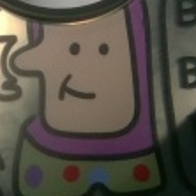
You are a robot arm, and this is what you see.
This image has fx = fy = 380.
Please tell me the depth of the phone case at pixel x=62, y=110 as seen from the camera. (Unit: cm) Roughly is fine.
8 centimeters
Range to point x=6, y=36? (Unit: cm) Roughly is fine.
8 centimeters
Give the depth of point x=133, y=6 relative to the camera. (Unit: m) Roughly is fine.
0.09 meters
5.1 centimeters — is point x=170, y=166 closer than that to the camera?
no
